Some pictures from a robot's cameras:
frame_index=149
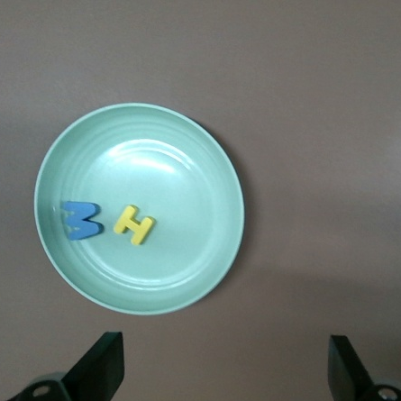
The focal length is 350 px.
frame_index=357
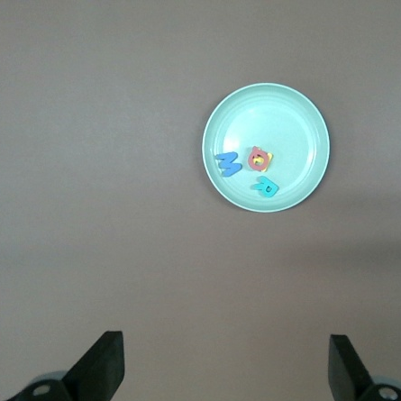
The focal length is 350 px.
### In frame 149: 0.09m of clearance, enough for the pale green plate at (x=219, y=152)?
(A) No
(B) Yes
A

